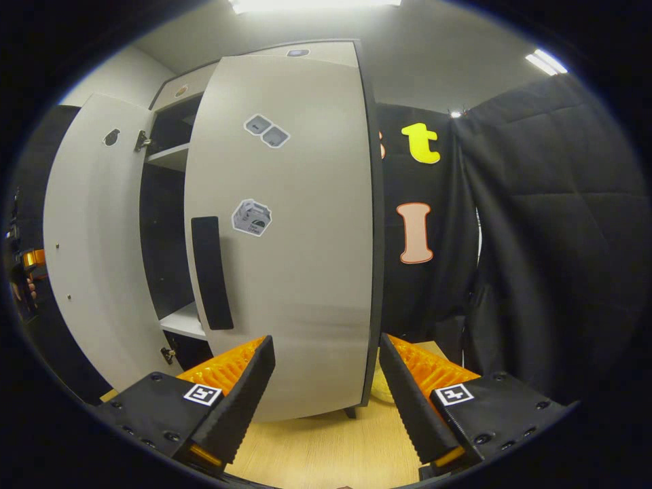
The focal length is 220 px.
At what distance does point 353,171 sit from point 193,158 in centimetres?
22.9

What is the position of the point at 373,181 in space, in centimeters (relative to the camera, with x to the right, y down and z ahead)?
(6.8, -10.3, 29.4)

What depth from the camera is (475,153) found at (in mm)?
798

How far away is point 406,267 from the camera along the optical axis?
0.959 m

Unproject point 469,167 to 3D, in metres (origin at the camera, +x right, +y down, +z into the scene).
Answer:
(0.734, -0.454, 0.870)

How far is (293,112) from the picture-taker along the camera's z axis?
0.259 m

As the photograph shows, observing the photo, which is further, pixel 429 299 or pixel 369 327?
pixel 429 299

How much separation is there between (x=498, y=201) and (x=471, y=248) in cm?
30.1

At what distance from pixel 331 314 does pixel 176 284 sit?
0.472 metres

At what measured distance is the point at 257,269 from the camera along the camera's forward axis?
273 mm

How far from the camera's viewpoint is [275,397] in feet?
0.983

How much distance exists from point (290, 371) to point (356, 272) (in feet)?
0.714

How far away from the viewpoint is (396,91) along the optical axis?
0.985m

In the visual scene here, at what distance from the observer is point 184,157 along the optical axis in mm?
388

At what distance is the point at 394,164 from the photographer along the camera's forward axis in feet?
3.067

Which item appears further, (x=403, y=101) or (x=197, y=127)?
(x=403, y=101)

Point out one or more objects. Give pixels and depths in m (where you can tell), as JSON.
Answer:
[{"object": "light wooden floor", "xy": [328, 441]}, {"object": "shoe cabinet", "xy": [165, 157], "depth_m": 0.356}, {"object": "black handle", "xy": [210, 272], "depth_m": 0.234}]
